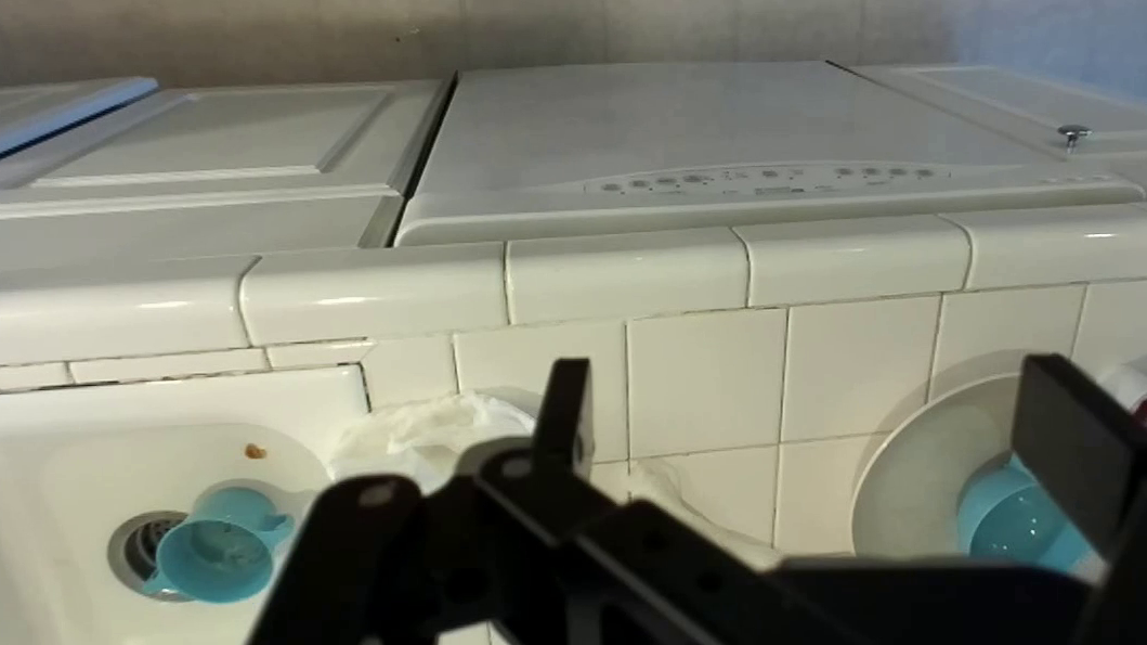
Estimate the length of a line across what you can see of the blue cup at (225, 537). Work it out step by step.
True span ≈ 7.8 cm
Endpoints: (197, 599), (248, 489)
Span in the image = √((248 − 197)² + (599 − 489)²) = 121 px
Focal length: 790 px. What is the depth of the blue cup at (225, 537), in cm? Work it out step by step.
Depth = focal length × true span / span in the image = 790 × 7.8 / 121 = 50.9 cm
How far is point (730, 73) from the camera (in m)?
1.188
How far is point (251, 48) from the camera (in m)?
1.147
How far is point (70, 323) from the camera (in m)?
0.474
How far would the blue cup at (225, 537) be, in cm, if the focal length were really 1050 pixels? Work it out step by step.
Depth = focal length × true span / span in the image = 1050 × 7.8 / 121 = 67.7 cm
